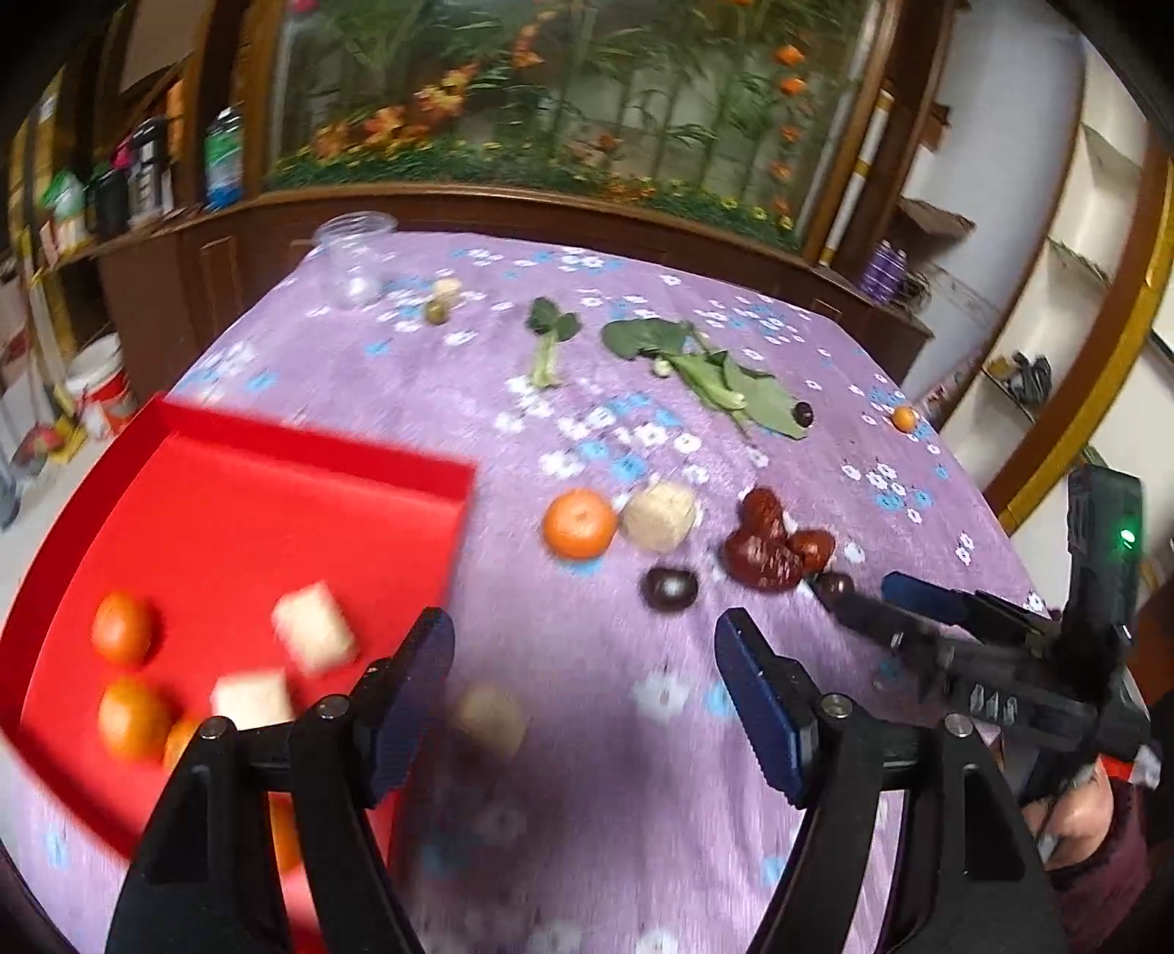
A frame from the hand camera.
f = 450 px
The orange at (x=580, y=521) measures 35 mm across.
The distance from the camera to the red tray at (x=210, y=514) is 185 mm.
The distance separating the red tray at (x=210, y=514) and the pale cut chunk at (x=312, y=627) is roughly 116 mm.
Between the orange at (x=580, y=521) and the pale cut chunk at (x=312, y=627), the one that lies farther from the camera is the orange.
